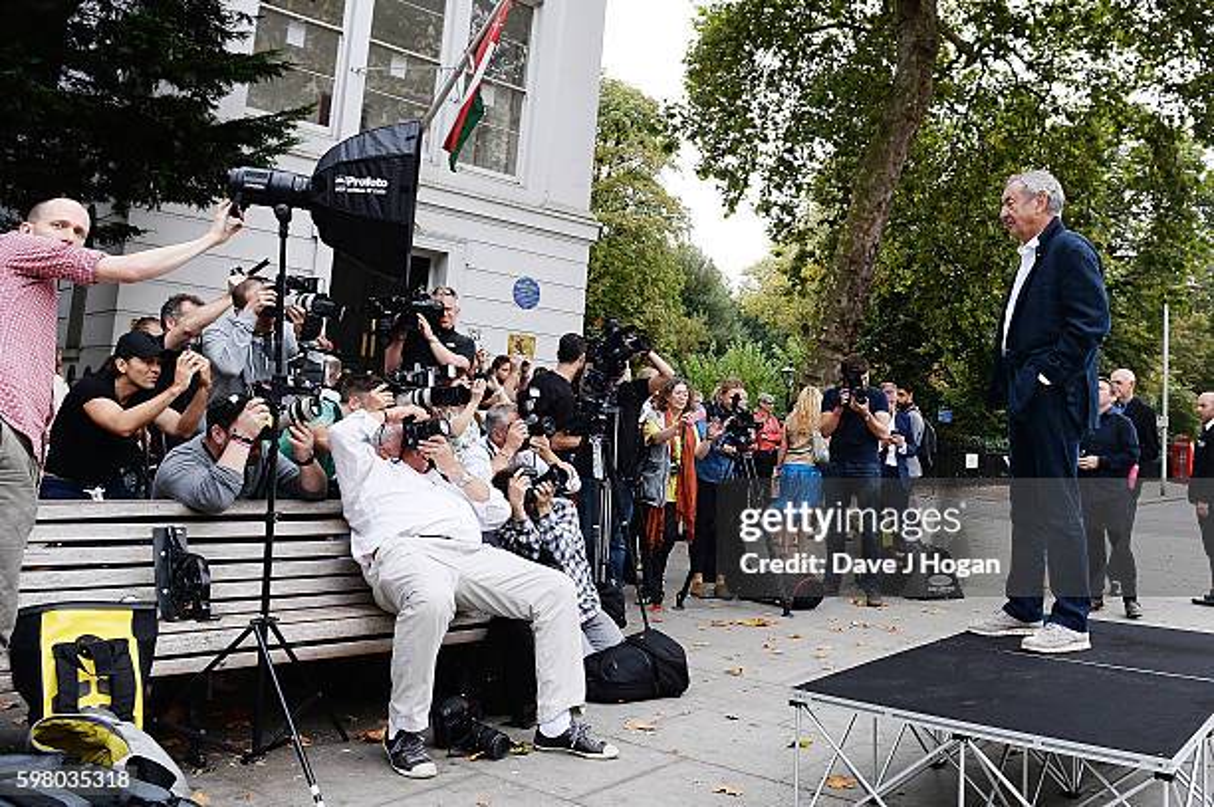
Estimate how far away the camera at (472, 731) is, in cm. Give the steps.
Edge pixels: (438, 701), (500, 759)
True size ≈ 39.6 cm
Size in the image = √((500 − 438)² + (759 − 701)²) = 85 px
Focal length ≈ 1050 px
Depth = focal length × true size ÷ size in the image = 1050 × 39.6 ÷ 85 = 489.2 cm
